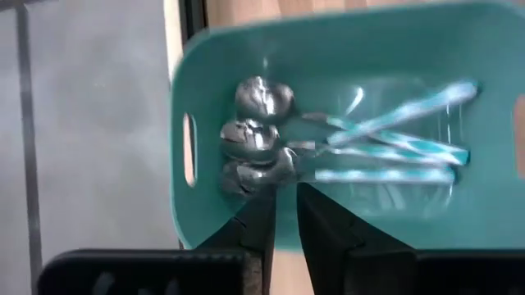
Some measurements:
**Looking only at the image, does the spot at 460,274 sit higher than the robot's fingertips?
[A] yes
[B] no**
[B]

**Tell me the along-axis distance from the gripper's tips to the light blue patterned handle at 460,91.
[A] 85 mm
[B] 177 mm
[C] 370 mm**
[A]

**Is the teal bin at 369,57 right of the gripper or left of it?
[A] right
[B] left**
[A]

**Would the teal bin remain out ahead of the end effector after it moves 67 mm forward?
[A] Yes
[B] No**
[A]

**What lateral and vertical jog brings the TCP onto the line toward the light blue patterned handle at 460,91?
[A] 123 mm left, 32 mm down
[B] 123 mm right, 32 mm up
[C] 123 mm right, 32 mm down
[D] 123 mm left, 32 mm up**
[B]

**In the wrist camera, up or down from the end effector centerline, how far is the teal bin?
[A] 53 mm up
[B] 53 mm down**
[A]

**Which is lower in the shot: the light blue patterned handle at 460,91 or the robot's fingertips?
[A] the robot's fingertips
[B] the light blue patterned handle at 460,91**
[A]

